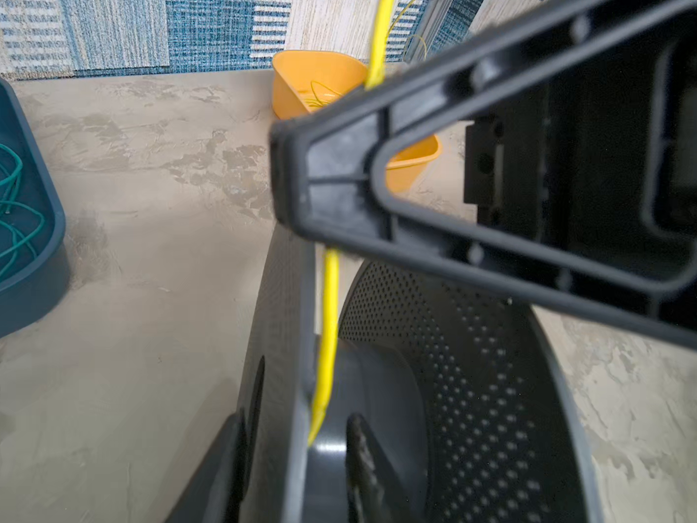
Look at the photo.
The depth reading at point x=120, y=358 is 22.5 cm.
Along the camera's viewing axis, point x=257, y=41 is 53.8 cm out.
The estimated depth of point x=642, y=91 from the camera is 6.3 cm.
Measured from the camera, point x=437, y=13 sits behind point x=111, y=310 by 49.0 cm.
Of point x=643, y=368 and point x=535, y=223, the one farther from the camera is point x=643, y=368.
